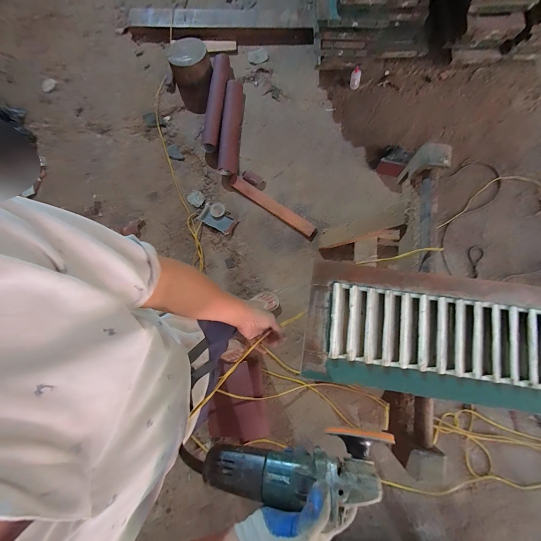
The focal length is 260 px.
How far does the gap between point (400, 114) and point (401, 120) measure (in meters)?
0.05

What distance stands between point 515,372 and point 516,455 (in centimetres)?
110.3

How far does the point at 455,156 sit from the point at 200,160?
151.7 centimetres

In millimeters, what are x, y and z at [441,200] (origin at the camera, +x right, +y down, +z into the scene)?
(981, -401, 1484)

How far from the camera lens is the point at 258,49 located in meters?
1.76

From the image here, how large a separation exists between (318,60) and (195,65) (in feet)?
2.46

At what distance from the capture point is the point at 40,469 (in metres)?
0.18

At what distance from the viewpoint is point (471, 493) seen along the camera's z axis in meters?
1.23

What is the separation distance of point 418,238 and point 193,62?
168.2 centimetres

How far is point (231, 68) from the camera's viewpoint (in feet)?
5.68

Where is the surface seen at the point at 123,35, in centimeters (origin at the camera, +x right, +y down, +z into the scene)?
(-101.4, -161.7, 178.7)

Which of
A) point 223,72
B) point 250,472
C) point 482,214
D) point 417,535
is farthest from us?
point 223,72

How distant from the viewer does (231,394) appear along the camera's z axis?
50.15 inches

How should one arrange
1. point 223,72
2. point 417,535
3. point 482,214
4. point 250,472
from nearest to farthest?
1. point 250,472
2. point 417,535
3. point 482,214
4. point 223,72

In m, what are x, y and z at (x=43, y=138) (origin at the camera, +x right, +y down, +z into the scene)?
(-1.492, -0.865, 1.701)

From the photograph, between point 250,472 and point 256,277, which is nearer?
point 250,472

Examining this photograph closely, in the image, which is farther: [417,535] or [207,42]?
[207,42]

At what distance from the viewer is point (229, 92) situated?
1.61 m

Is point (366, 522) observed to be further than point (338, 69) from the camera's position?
No

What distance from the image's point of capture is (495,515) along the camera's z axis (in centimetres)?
120.4

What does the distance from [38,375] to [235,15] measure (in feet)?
8.28

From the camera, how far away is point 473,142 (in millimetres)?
1546

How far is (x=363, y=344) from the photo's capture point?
23.94 inches
